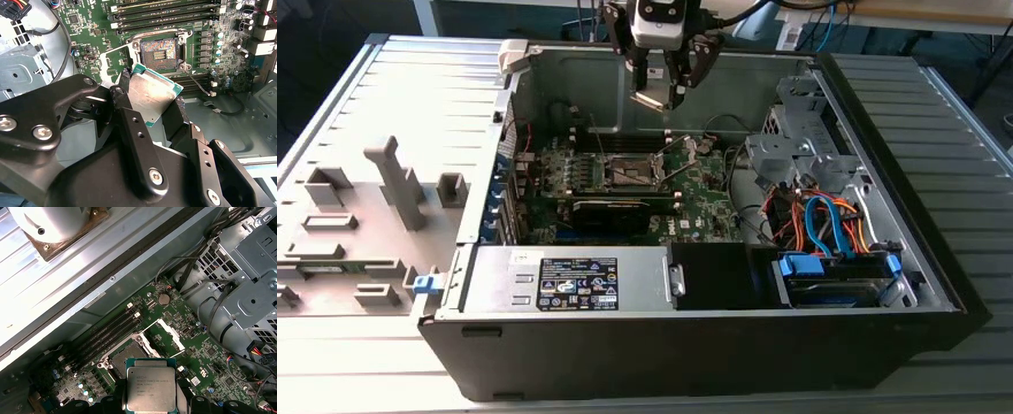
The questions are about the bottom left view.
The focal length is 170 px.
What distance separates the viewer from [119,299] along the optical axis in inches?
10.97

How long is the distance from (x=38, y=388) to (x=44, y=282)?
7.49 inches

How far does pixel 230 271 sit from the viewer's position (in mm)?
252

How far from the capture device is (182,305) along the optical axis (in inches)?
12.06

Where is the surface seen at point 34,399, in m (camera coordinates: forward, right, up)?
(0.274, -0.168, -0.140)

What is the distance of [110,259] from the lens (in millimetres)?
322

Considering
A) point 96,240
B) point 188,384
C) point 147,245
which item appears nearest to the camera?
point 188,384

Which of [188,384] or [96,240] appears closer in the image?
[188,384]

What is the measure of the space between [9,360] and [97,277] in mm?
115

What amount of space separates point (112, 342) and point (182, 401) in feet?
0.65

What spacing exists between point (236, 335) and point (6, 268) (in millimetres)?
452

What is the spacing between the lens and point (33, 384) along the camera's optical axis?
281mm

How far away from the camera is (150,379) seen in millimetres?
145

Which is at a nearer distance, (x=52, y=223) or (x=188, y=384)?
(x=188, y=384)

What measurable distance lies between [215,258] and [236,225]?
0.05 metres

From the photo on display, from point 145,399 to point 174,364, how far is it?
1.53 inches

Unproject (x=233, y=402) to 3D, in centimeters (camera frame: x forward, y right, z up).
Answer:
(9.7, 5.4, -5.2)

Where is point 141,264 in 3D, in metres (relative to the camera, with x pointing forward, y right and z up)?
(0.195, 0.003, 0.055)

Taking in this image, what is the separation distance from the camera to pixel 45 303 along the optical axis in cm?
32.0

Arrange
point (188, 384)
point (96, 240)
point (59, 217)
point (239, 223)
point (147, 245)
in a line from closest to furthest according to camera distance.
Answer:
point (188, 384) → point (147, 245) → point (239, 223) → point (59, 217) → point (96, 240)

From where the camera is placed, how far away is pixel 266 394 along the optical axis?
0.947ft

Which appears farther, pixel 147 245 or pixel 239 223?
pixel 239 223

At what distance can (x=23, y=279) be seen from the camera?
32.5 cm
